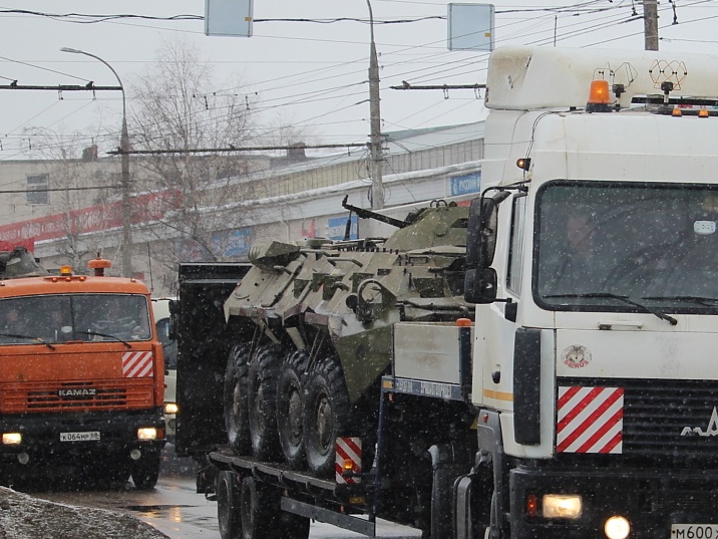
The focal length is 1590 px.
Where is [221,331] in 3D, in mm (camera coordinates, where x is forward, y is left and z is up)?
(16709, 1445, -652)

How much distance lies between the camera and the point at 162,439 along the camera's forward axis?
2088 cm

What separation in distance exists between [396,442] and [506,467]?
262 centimetres

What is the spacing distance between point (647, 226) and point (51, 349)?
12.9m

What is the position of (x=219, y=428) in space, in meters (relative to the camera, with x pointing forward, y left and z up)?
(16.53, 1.45, -1.64)

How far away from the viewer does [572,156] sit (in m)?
9.16

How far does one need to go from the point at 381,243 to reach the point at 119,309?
776 centimetres

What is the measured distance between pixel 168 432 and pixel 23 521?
47.3ft

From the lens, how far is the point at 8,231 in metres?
78.1

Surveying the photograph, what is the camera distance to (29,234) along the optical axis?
74011 millimetres

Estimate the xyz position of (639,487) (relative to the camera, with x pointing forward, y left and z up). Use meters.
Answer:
(8.81, -1.56, -1.21)

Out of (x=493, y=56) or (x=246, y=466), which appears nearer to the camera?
(x=493, y=56)

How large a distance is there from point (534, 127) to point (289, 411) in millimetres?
4940

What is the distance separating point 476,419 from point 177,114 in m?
42.7

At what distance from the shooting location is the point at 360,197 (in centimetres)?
5038

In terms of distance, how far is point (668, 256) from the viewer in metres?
8.97

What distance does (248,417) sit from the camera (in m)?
14.9

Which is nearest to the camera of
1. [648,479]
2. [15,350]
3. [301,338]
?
[648,479]

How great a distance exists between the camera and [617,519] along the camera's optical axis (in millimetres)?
8773

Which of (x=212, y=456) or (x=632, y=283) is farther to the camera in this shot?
(x=212, y=456)

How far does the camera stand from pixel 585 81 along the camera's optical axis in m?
10.4

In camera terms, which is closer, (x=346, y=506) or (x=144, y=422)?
(x=346, y=506)

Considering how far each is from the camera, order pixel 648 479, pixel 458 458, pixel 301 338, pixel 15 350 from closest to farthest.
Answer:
pixel 648 479
pixel 458 458
pixel 301 338
pixel 15 350
